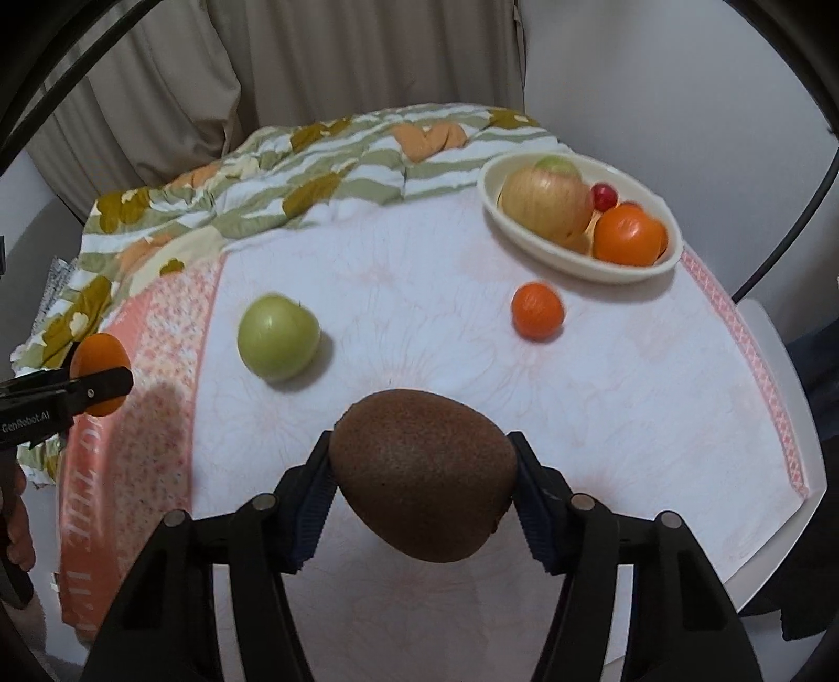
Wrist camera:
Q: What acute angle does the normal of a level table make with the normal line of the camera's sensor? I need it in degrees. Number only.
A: 33
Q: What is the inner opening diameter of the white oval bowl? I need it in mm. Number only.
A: 189
